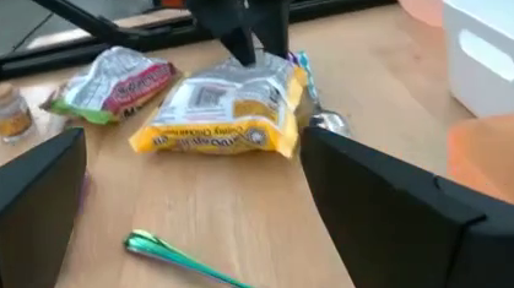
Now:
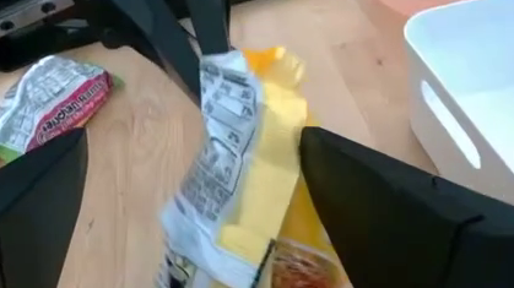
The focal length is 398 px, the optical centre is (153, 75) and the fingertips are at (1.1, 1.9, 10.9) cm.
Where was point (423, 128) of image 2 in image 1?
[459, 78]
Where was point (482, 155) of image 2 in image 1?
out of view
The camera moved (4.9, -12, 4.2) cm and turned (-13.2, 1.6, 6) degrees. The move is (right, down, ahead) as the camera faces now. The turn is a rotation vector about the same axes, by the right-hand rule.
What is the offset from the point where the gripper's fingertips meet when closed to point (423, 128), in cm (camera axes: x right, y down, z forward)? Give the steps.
Match in image 1: (459, 78)
Lens distortion: small
With the camera's turn undone = (459, 78) rotated by (13.2, -1.6, -6) degrees = (446, -46)
Disparity in y = -46 − 128 = -174 px
Pixels from centre = -46 − 75 = -121 px
Depth = (focal length × move down − pixels from centre × move ahead) ÷ disparity = (398 × (-12) − (-121) × 4.2) ÷ (-174) = (-4776 − (-508.2)) ÷ (-174) = -4267.8 ÷ (-174) = 24.5 cm
Right of the camera ≈ 16.8 cm
Down from the camera ≈ 3.3 cm
From the fingertips = (right, down, depth) − fingertips = (16.8, 3.3, 24.5) − (1.1, 1.9, 10.9) = (15.7, 1.4, 13.6) cm
Between the fingers? no
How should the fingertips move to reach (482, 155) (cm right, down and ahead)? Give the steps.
Match in image 1: out of view, so can't triangulate
Depth by eye ≈ 18.3 cm
Right of the camera ≈ 15.3 cm
Down from the camera ≈ 3.7 cm
From the fingertips = (right, down, depth) − fingertips = (15.3, 3.7, 18.3) − (1.1, 1.9, 10.9) = (14.2, 1.8, 7.4) cm
Between the fingers? no
